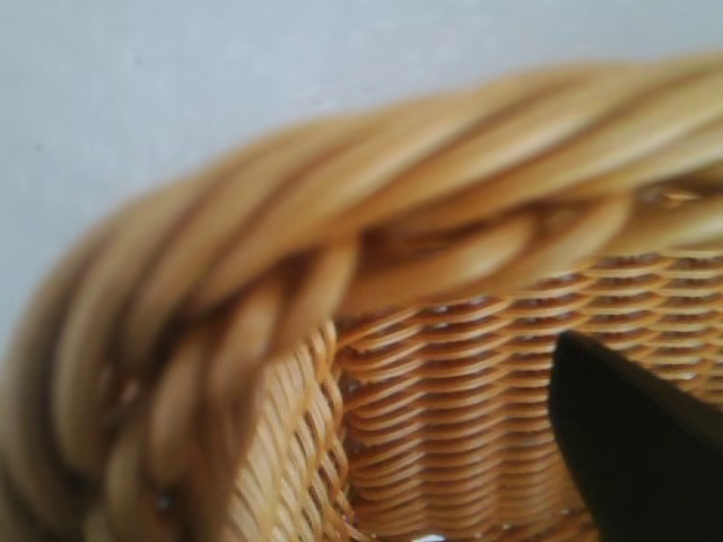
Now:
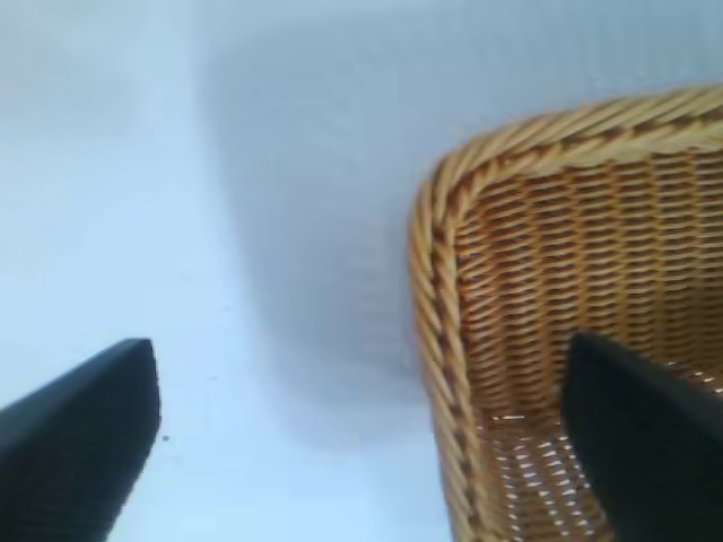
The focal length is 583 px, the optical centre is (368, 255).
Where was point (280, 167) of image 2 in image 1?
out of view
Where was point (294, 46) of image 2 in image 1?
out of view
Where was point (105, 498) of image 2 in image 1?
on the gripper
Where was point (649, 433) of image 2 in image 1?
on the gripper
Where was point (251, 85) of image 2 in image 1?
out of view
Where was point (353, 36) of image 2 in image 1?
out of view
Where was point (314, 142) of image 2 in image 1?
out of view
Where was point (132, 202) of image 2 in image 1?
out of view
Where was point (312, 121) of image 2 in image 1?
out of view
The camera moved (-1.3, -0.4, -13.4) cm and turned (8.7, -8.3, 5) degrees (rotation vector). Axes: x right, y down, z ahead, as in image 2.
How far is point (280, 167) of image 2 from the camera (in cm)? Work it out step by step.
In image 1: out of view, so can't triangulate
Depth ~ 24.1 cm
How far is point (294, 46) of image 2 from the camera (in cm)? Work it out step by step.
In image 1: out of view, so can't triangulate
Depth ~ 22.8 cm
